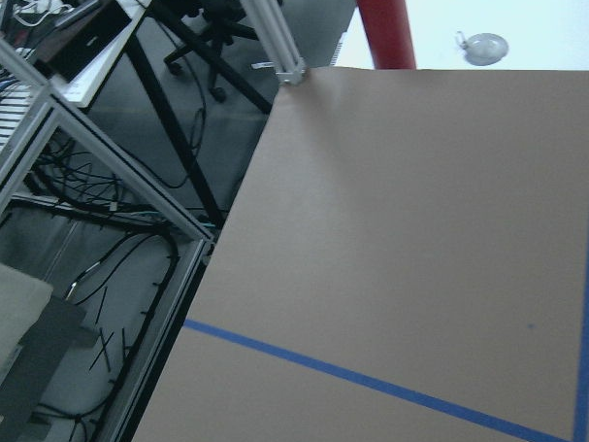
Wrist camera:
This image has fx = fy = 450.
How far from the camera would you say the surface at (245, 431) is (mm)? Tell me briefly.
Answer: From the lens, the surface at (245, 431) is about 443mm away.
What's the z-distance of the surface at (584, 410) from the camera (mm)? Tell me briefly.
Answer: The surface at (584, 410) sits 361mm from the camera.
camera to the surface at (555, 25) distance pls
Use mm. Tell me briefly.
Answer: The distance between the lens and the surface at (555, 25) is 658mm.
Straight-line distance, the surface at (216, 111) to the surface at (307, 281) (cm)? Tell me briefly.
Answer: The vector from the surface at (216, 111) to the surface at (307, 281) has a length of 163.2cm.
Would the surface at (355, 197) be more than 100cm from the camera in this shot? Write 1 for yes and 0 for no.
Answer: 0
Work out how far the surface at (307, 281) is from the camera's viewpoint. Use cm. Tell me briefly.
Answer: The range from the camera to the surface at (307, 281) is 49.5cm.
